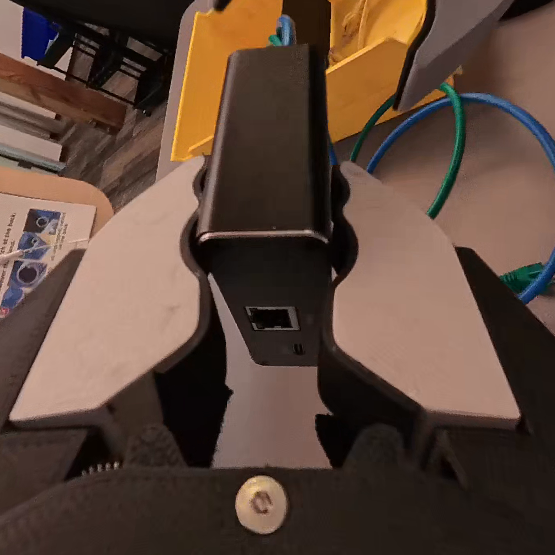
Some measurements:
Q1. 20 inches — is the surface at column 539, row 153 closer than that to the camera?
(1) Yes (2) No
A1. (1)

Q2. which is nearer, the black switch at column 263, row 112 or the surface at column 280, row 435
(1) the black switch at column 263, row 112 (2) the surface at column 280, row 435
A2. (1)

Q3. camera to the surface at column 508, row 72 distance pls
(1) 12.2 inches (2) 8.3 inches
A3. (1)

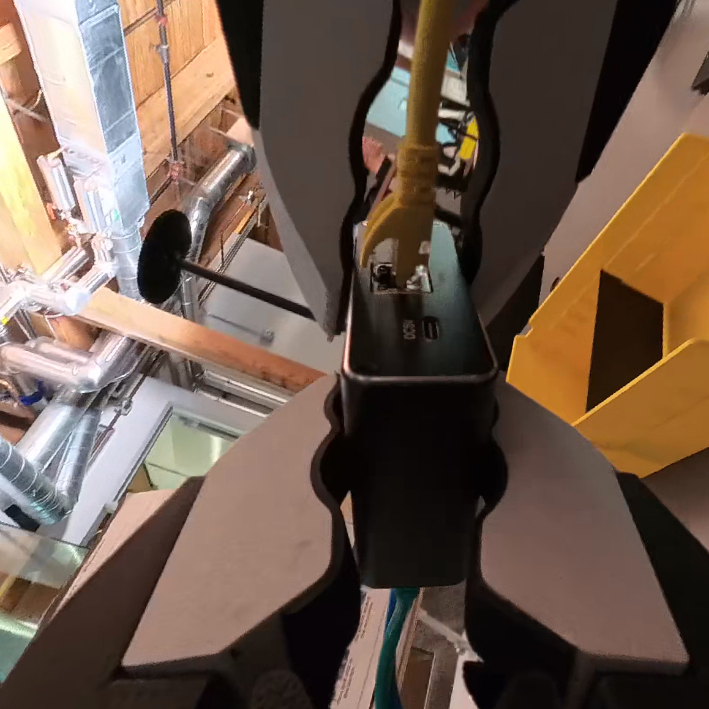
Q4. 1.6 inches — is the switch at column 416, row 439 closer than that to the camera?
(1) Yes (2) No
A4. (2)

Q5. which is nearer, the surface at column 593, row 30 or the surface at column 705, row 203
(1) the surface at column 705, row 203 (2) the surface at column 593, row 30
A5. (2)

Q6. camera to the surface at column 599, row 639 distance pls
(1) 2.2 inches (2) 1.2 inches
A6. (1)

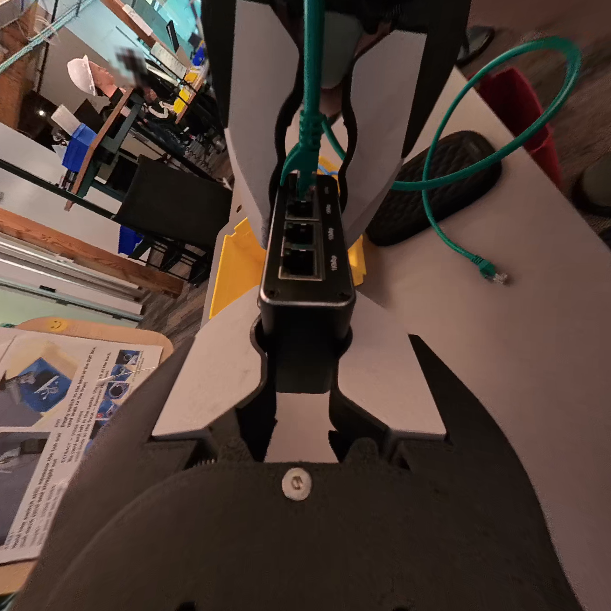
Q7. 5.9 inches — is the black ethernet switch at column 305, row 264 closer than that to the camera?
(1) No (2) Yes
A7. (2)

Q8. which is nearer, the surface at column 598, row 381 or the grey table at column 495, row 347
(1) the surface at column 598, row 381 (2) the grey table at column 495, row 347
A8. (1)

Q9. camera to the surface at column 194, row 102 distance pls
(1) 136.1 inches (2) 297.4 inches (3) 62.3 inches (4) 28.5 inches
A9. (1)

